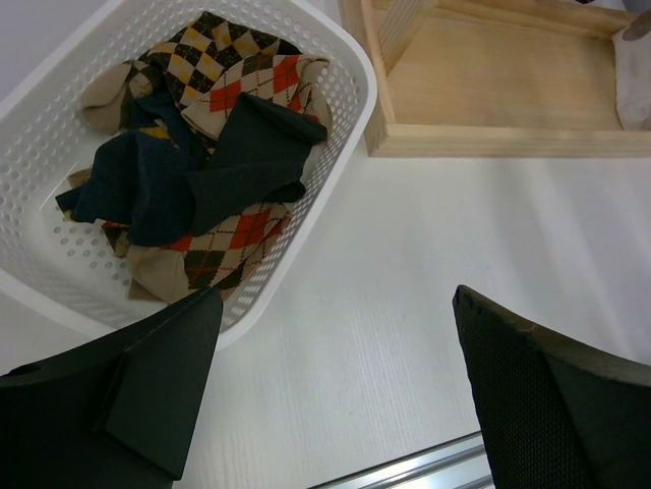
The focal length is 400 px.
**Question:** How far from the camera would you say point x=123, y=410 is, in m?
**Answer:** 0.084 m

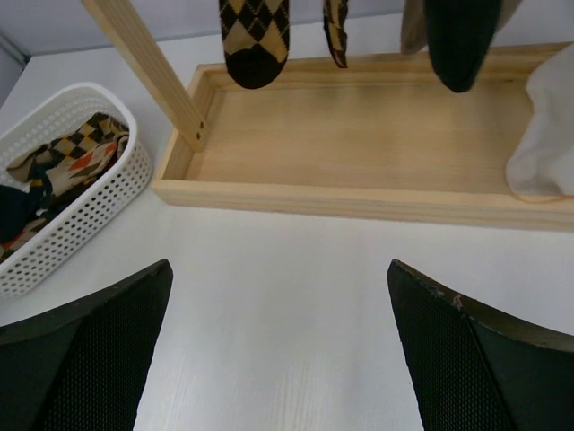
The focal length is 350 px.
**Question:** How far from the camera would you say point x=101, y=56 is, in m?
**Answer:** 0.752 m

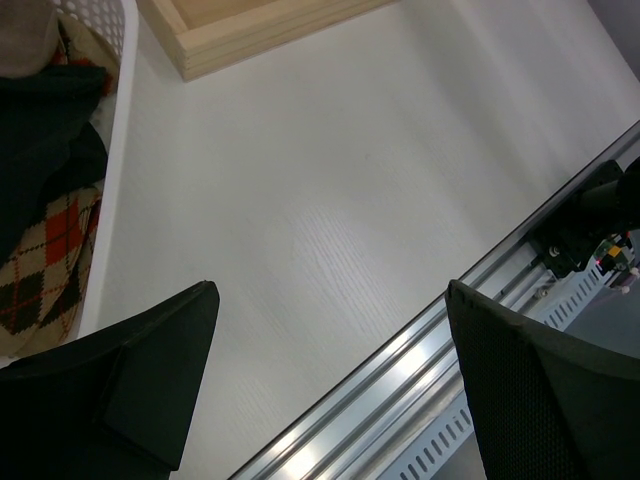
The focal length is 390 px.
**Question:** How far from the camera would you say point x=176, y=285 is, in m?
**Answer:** 0.341 m

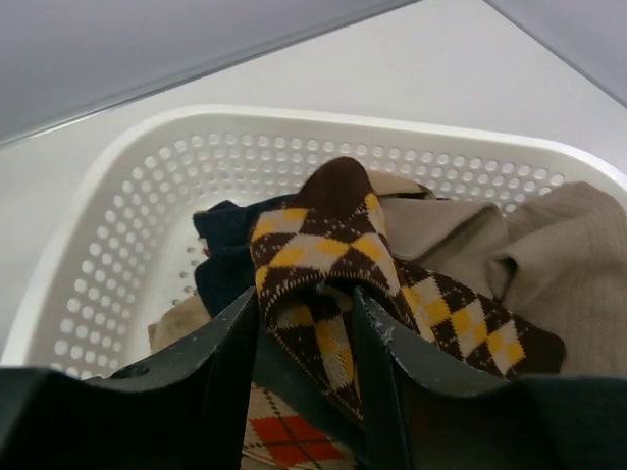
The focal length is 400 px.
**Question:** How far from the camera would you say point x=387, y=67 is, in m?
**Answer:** 0.431 m

